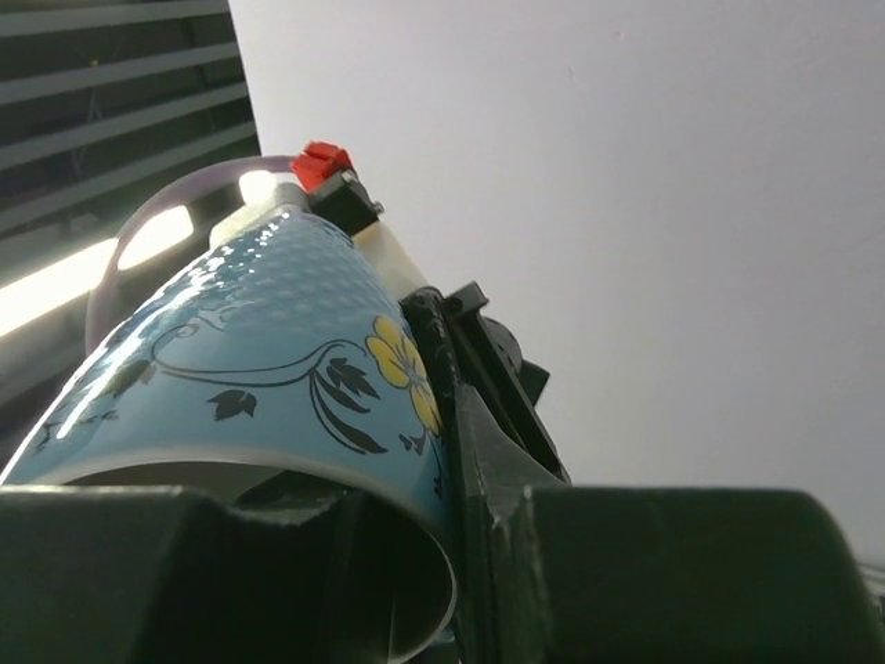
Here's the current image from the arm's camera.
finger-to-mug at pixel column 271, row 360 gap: 2.5 inches
